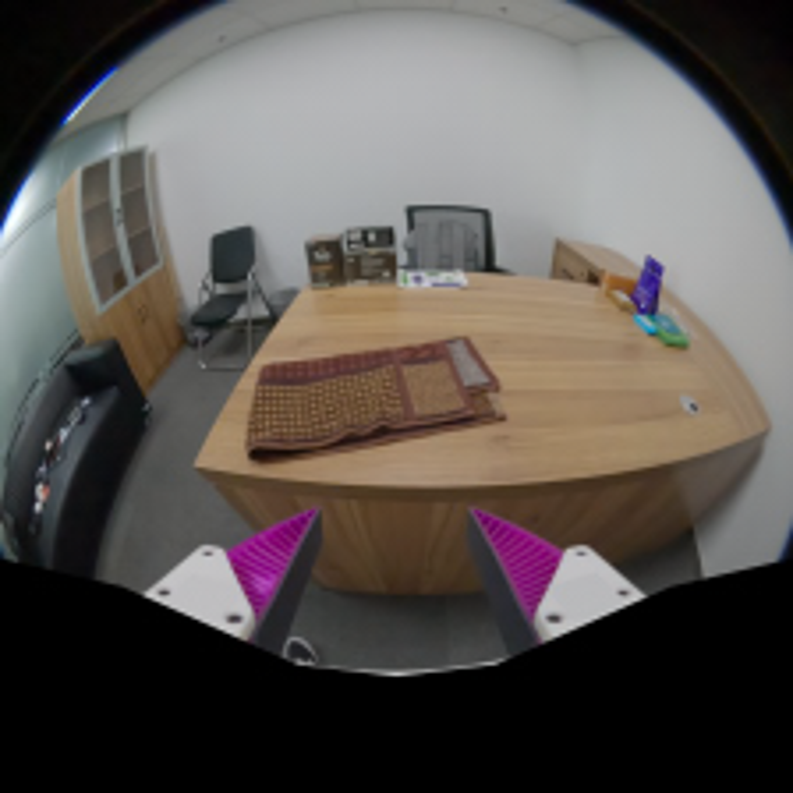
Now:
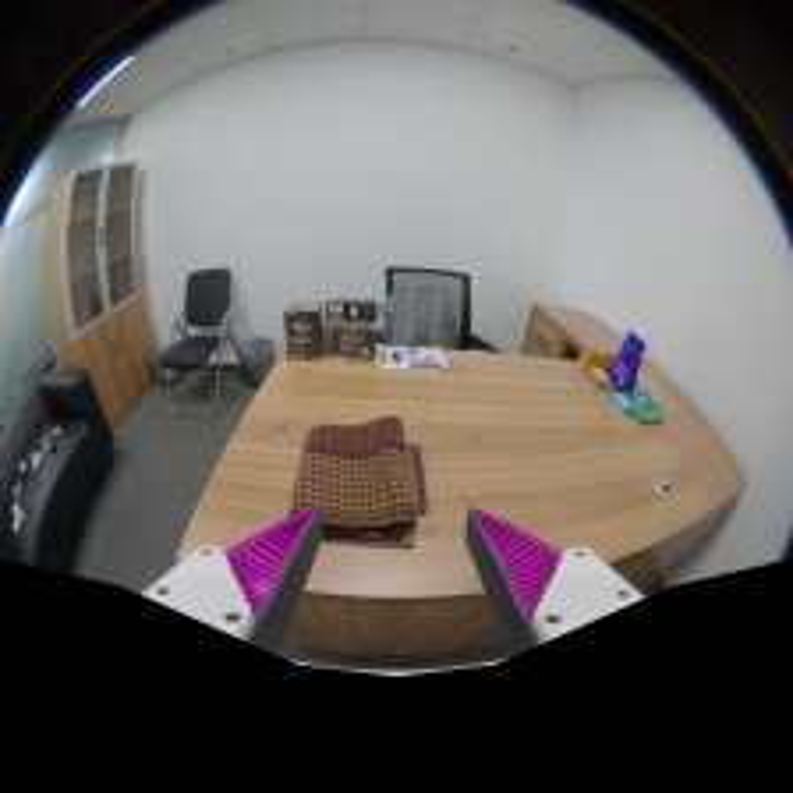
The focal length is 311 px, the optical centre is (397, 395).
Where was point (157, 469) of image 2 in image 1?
[191, 423]
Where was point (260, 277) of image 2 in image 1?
[282, 231]
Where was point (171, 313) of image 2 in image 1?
[197, 276]
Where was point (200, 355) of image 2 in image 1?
[228, 309]
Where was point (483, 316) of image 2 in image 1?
[507, 251]
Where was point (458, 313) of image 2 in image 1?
[481, 246]
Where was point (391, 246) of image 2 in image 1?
[410, 189]
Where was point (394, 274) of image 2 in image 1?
[415, 212]
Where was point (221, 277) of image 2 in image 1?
[244, 235]
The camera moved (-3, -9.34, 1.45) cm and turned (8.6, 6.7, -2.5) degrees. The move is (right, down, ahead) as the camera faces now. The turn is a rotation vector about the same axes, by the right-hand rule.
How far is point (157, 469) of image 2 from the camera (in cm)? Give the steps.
Match in image 1: (191, 423)
Lens distortion: too large to triangulate
Estimated depth ≈ 125.7 cm
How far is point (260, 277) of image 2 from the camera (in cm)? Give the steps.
Match in image 1: (282, 231)
Lens distortion: too large to triangulate
Estimated depth ≈ 175.7 cm
